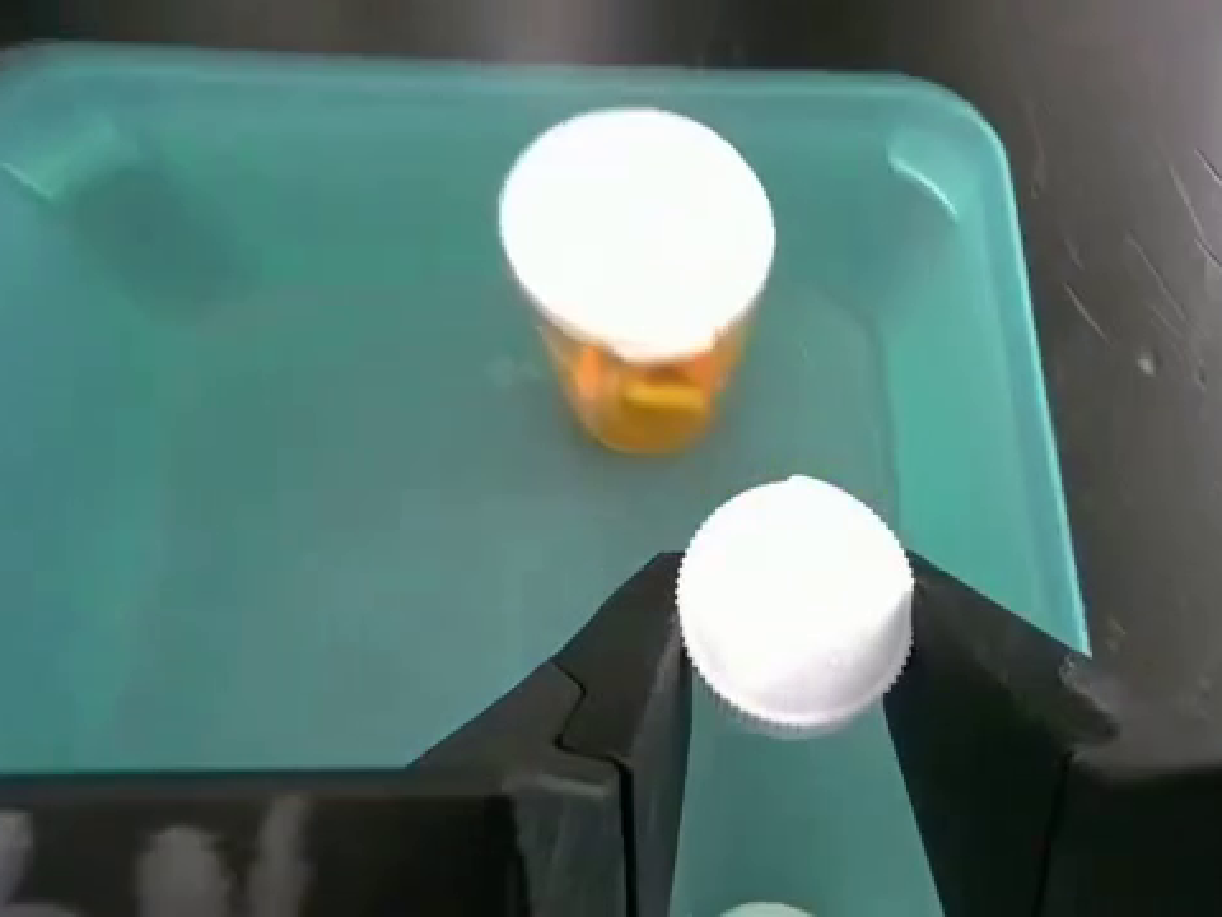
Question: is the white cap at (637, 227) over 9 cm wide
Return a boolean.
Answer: False

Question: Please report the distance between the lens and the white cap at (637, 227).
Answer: 14.6 cm

